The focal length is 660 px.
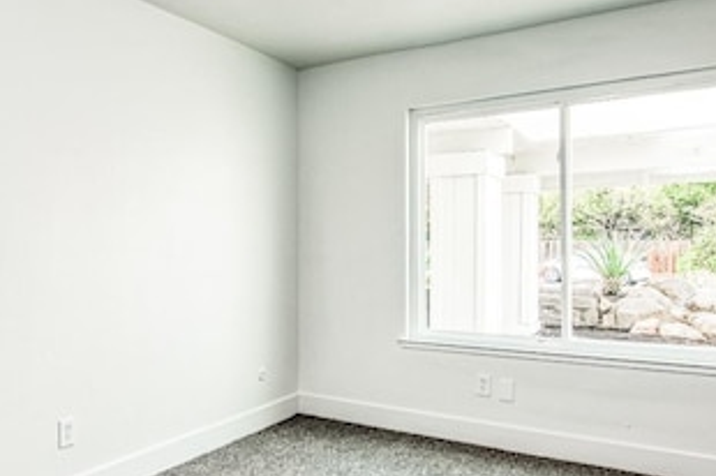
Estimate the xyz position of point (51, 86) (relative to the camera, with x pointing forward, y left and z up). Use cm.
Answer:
(270, 133, 66)

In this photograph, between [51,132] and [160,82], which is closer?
[51,132]

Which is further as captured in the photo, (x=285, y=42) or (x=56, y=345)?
(x=285, y=42)

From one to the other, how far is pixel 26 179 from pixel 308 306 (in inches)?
89.3

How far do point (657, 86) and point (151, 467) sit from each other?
3.22 metres

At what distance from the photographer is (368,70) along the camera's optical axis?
4.31 m

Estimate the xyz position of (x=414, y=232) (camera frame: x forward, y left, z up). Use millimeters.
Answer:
(4260, -329, 38)

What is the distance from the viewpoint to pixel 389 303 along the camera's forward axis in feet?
13.9

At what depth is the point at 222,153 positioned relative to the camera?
3794mm

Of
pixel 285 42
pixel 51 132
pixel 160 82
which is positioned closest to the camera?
pixel 51 132

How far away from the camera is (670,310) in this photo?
371 centimetres

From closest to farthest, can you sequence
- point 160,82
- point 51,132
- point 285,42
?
point 51,132 → point 160,82 → point 285,42

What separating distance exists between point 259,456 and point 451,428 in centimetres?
116

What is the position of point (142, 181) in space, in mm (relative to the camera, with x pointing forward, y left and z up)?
(3203, 1089, 285)

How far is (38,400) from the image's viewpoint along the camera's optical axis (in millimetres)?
2636

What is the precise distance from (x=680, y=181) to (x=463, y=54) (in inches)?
52.7

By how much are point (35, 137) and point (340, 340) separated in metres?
2.40

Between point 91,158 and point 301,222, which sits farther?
point 301,222

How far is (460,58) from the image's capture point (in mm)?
4047

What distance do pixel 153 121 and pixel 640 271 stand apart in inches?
105

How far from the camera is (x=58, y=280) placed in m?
2.74

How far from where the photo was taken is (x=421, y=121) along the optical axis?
4.26m

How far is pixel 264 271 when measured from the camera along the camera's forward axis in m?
4.17
